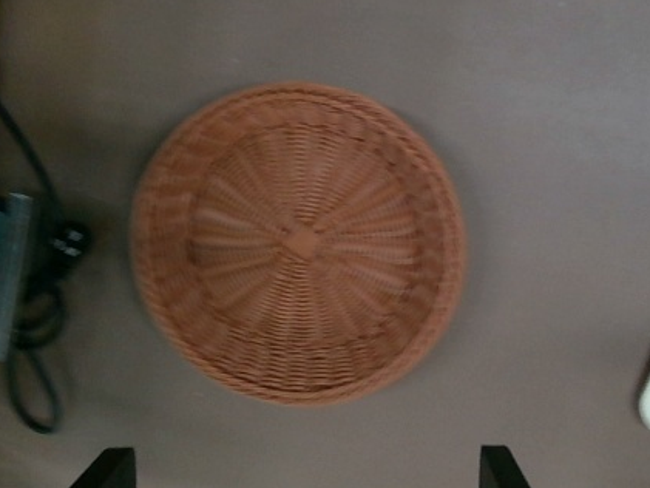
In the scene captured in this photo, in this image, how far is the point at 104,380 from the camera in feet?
2.12

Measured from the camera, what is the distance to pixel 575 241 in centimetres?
55.5

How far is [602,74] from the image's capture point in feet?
1.69

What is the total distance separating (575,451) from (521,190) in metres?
0.28

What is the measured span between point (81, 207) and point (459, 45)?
0.39 metres

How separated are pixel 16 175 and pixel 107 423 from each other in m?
0.27

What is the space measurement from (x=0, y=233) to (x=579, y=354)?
54.7cm

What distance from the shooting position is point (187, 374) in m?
0.63

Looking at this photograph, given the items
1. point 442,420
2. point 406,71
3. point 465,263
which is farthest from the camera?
point 442,420

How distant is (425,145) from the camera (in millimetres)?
500

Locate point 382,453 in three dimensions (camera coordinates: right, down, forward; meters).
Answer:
(0.061, 0.217, 0.630)

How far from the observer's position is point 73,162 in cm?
59.3

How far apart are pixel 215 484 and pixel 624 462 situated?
1.411 ft

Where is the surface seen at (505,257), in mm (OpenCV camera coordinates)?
(175, 13, 566)

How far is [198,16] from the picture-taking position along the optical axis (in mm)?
548

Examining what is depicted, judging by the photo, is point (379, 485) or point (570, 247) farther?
point (379, 485)

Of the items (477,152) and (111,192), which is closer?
(477,152)

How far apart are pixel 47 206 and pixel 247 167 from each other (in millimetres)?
203

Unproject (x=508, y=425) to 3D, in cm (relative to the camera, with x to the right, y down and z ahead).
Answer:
(18.9, 18.7, 60.7)

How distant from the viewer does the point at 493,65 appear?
1.726 ft

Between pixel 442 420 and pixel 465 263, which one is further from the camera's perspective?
pixel 442 420

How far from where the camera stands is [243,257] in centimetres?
57.8

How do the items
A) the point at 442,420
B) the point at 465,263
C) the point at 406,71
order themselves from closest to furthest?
the point at 406,71 → the point at 465,263 → the point at 442,420
